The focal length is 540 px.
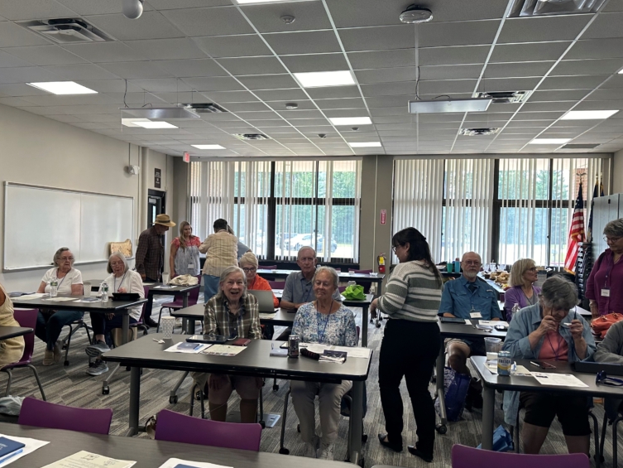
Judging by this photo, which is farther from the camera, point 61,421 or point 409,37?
point 409,37

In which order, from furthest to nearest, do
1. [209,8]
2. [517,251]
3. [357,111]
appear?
1. [517,251]
2. [357,111]
3. [209,8]

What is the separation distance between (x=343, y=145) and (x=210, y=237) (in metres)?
4.48

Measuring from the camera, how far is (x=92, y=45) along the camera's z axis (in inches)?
188

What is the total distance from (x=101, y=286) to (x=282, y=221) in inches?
277

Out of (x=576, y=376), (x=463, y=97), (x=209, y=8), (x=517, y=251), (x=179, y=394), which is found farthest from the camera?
(x=517, y=251)

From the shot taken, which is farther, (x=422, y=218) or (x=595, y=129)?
(x=422, y=218)

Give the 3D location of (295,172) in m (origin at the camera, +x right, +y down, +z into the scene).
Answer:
(-0.38, -1.41, 12.55)

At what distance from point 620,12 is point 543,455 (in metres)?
3.52

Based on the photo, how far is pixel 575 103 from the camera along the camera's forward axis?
694 centimetres

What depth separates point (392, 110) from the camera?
7.43 meters

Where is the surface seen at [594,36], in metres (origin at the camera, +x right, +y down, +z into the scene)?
(2.27, -1.59, 4.59)

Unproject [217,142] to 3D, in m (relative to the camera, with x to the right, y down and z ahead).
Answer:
(-1.81, -1.76, 10.26)

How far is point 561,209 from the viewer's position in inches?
458

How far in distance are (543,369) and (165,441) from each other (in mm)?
2233

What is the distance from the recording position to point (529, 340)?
3.37 m

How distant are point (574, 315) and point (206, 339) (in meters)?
2.34

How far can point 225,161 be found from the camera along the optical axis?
1267cm

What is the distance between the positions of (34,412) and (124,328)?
3.13 meters

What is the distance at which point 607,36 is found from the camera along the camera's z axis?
15.0 ft

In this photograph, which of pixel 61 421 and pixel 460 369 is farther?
pixel 460 369

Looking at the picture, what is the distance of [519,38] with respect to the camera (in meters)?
4.61

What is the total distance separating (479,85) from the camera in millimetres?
6112
